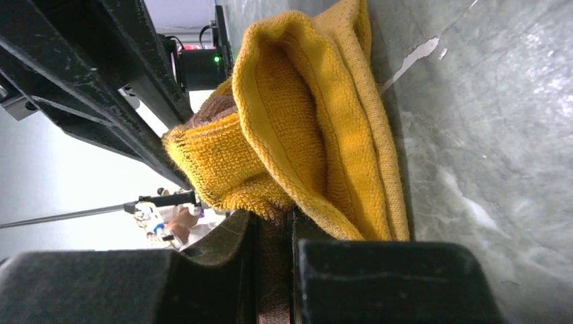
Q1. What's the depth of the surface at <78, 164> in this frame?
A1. 89.3 in from the camera.

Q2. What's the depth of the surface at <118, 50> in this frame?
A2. 5.0 in from the camera.

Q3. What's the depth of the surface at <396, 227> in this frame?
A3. 3.3 in from the camera.

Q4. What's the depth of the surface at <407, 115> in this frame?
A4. 3.2 in from the camera.

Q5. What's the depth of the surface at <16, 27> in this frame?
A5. 3.8 in from the camera.

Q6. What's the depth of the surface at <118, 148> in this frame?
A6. 5.6 in from the camera.

